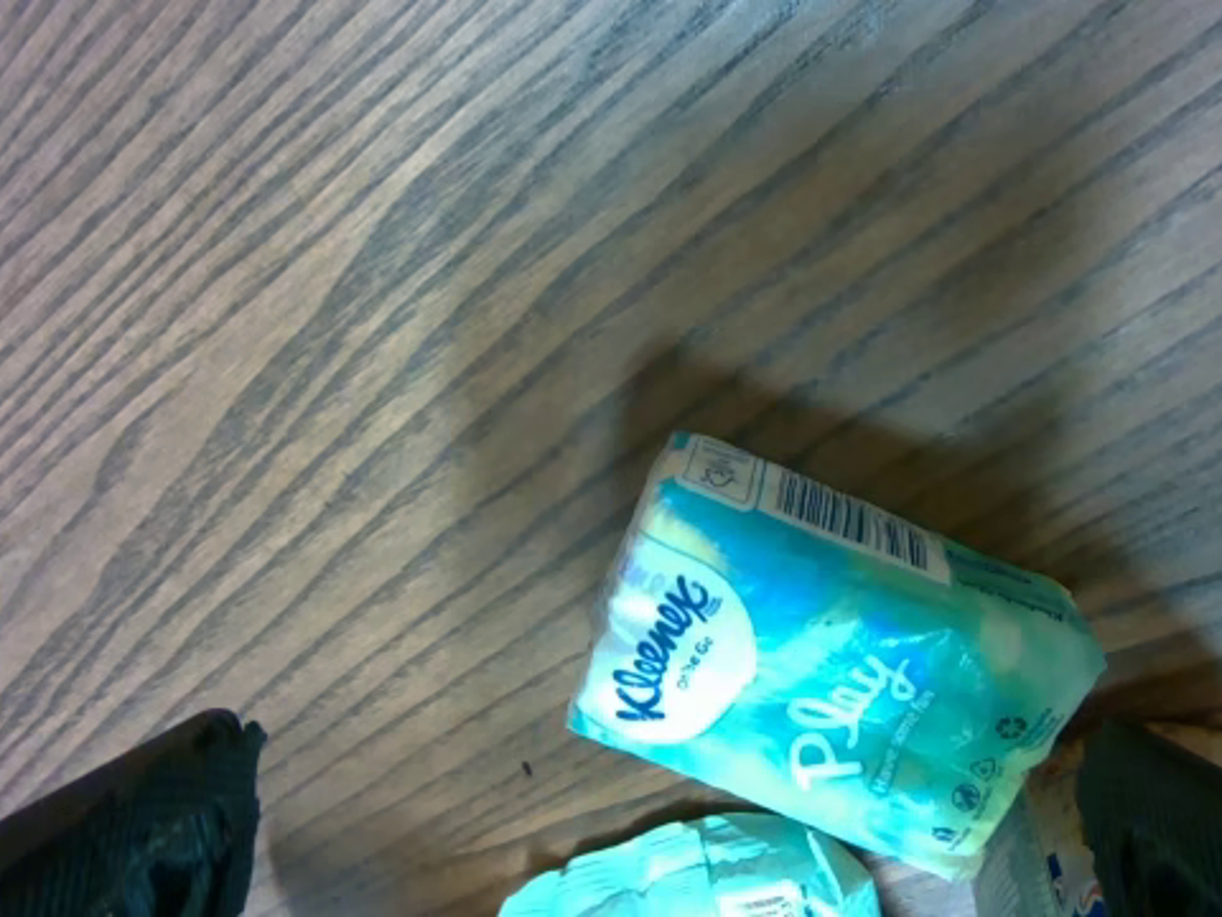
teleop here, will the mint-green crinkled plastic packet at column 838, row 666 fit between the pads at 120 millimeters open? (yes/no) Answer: yes
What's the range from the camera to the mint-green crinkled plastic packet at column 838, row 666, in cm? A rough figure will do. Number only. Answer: 13
